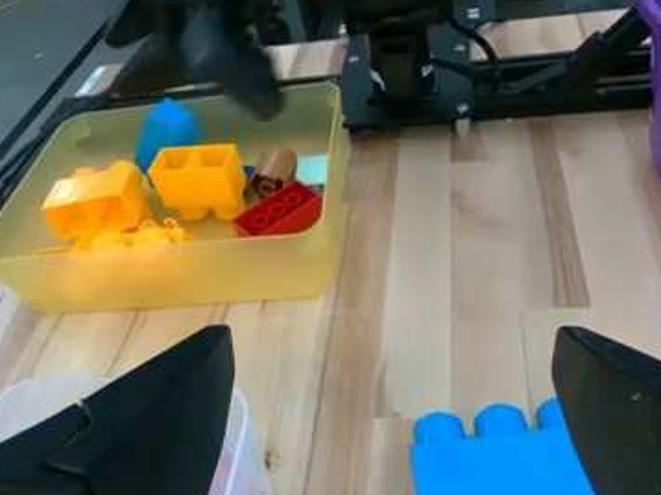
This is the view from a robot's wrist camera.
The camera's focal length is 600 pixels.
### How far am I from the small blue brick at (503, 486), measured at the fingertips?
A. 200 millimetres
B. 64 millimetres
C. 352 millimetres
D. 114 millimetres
A

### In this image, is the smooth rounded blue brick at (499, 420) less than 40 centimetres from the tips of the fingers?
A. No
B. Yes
B

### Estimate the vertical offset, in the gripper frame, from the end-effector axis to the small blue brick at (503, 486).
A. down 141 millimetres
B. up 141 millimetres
A

